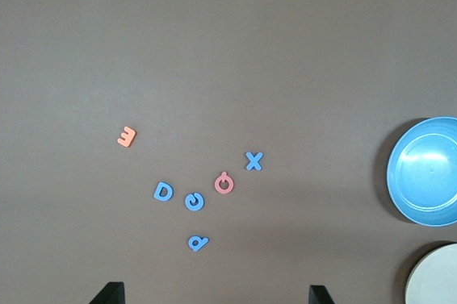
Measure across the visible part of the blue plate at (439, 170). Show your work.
Physical span: about 19.9 cm
Edge pixels: (439, 117), (439, 226)
Span in pixels = 226 - 117 = 109 px
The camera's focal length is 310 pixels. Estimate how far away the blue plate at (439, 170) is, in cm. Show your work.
Depth = focal length * physical span / span in pixels = 310 * 19.9 / 109 = 56.6 cm
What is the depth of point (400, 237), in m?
0.594
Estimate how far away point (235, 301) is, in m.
0.590
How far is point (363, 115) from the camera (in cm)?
56.3
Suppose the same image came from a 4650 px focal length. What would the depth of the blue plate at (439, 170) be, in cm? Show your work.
Depth = focal length * physical span / span in pixels = 4650 * 19.9 / 109 = 848.9 cm
